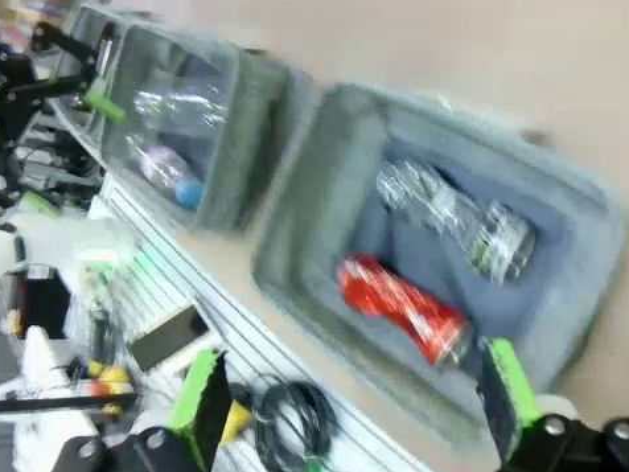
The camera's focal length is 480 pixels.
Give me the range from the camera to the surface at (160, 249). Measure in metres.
0.93 metres

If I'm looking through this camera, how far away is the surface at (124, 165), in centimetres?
68 centimetres

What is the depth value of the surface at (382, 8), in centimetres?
49 centimetres

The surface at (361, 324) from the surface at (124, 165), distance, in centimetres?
44 centimetres

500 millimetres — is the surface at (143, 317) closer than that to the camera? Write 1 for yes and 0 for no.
0

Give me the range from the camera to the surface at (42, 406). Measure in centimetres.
63 centimetres

